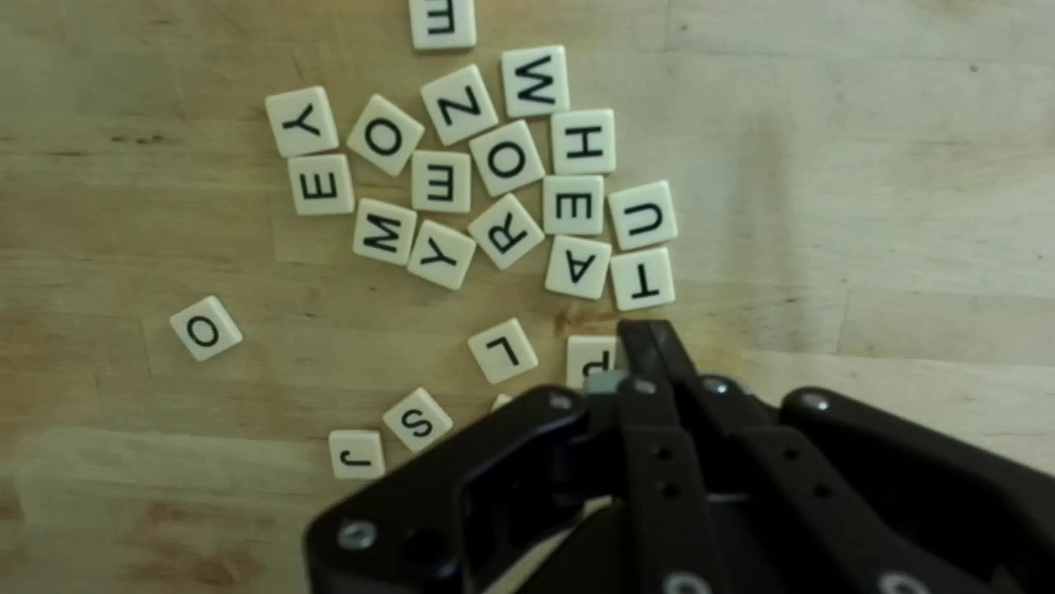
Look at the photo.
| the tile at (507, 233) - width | 19 mm |
